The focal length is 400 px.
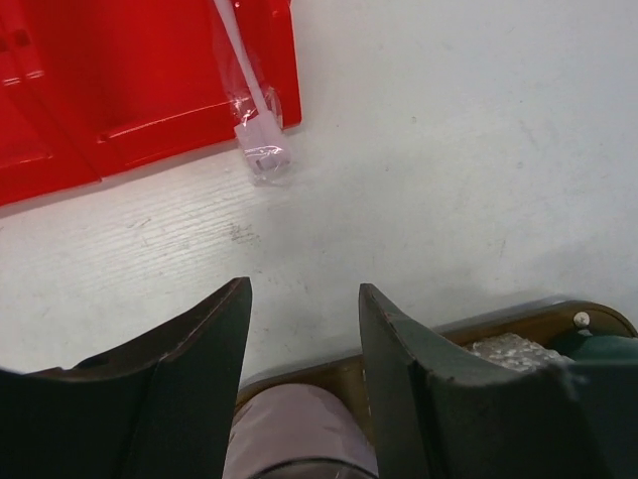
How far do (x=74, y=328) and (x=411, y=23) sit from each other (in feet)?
0.995

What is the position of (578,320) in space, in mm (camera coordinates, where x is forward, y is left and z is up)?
(263, -173, -54)

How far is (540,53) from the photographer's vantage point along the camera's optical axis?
0.285 meters

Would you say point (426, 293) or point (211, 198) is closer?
point (211, 198)

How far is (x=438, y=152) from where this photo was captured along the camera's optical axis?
27.8cm

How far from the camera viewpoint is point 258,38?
8.25 inches

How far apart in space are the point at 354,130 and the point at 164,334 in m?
0.211

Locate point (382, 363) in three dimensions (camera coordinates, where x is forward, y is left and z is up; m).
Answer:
(0.092, -0.015, -0.029)

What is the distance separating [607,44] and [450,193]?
16.2 cm

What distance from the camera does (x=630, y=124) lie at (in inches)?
11.65

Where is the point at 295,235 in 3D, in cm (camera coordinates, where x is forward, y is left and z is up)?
(26.8, 1.6, 0.3)

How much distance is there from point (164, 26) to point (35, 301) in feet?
0.631

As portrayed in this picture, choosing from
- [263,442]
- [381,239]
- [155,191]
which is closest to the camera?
[263,442]

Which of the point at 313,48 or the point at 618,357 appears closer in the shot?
the point at 618,357

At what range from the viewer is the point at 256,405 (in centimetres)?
22.2

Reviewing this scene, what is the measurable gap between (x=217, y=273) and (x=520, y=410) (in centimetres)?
24.2

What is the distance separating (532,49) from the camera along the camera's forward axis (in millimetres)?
284

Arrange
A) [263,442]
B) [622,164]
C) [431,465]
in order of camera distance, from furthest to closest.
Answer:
1. [622,164]
2. [263,442]
3. [431,465]

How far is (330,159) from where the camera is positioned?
0.269m

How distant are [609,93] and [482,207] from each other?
0.130 m

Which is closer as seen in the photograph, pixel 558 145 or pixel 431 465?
pixel 431 465

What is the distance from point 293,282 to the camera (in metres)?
0.269

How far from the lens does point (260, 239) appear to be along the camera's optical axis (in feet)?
0.870
